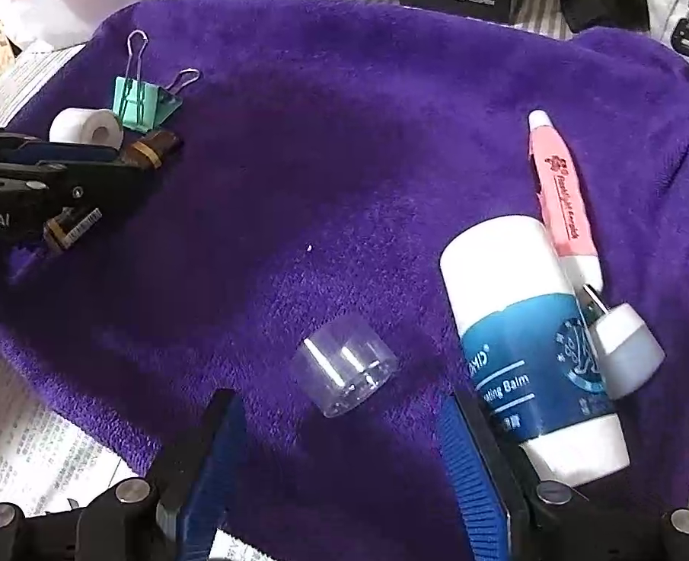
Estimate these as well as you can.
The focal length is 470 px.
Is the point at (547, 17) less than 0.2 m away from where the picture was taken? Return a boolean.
False
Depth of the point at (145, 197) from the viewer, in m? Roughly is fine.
About 0.20 m.
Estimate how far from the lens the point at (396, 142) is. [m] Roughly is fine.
The camera is 0.19 m from the point at (396, 142).
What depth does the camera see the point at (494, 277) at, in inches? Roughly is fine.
Somewhere near 5 in.
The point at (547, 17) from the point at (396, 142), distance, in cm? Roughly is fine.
Just about 16 cm.
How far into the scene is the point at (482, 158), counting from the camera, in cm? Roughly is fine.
Close to 18 cm.
